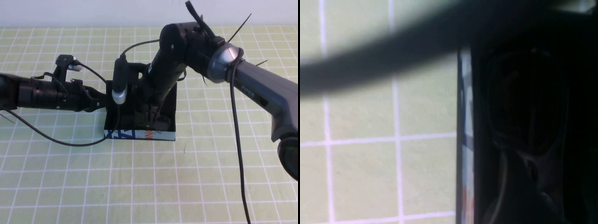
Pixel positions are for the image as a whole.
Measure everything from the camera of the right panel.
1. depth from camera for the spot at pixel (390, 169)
Somewhere near 17.1 cm.
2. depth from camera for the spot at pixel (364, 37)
Around 16.9 cm.
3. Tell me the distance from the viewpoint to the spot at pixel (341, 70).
Around 16.8 cm.
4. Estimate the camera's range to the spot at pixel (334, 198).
Estimated at 16.8 cm.
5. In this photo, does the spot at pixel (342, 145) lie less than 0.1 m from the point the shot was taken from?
no
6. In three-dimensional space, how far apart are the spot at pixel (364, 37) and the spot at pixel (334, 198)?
Close to 9.7 cm.
